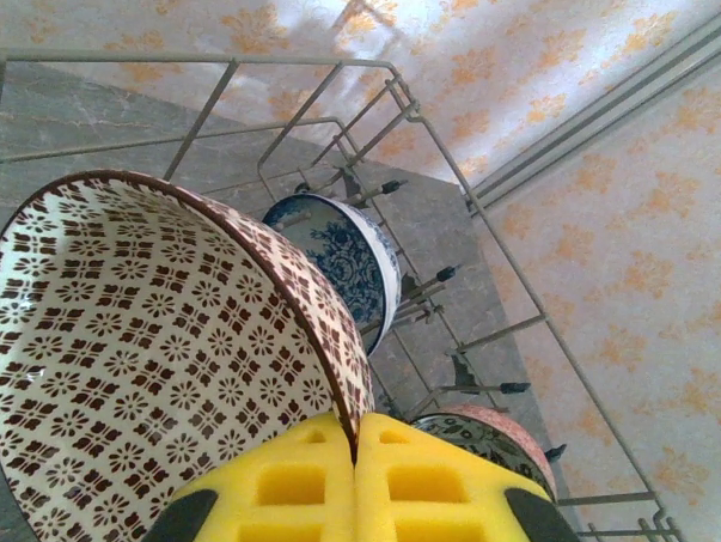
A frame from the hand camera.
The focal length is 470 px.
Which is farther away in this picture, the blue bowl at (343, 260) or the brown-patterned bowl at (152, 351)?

blue bowl

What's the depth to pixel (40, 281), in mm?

132

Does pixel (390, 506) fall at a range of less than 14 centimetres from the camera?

Yes

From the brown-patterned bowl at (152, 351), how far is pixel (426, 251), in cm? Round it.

44

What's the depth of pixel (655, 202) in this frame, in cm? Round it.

54

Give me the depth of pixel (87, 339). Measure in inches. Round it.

6

